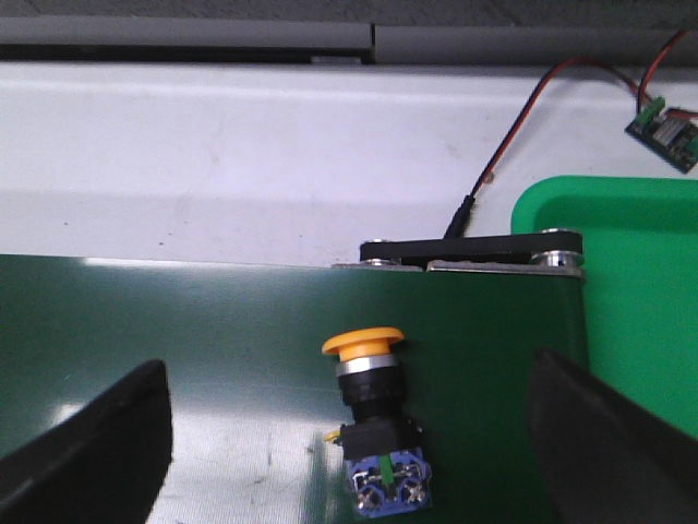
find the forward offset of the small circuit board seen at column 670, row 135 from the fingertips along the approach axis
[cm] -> About 26.6 centimeters.
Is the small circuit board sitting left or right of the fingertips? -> That's right.
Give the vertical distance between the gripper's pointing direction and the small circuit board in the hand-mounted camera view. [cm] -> Target offset 1.5 centimeters up.
